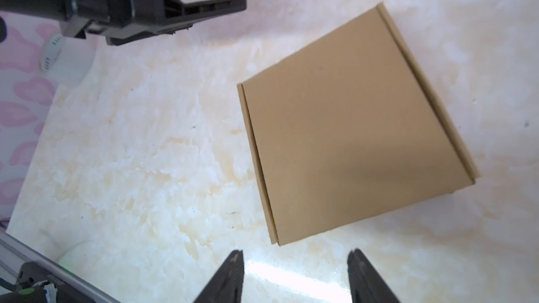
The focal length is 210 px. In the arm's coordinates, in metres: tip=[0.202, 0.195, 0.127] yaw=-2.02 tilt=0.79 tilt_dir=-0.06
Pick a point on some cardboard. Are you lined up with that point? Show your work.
Cardboard: pixel (358, 149)
Going straight down, the gripper lands at: (336, 229)
Error right in the picture ≈ 0.030 m
Error up in the picture ≈ 0.061 m
Picture right, in the arm's axes = (cos(yaw), sin(yaw)) = (cos(-2.02), sin(-2.02)) = (-0.434, -0.901)
Picture up, in the arm's axes = (-sin(yaw), cos(yaw)) = (0.901, -0.434)
Move = error right × picture right + error up × picture up = 0.030 × (-0.434, -0.901) + 0.061 × (0.901, -0.434) = (0.042, -0.054) m
New position = tip + move = (0.202, 0.195) + (0.042, -0.054) = (0.244, 0.141) m
Length of the move = √(0.042² + (-0.054)²) = 0.068 m
Lined up (within 0.02 m)? 0.068 ≥ 0.02, so no
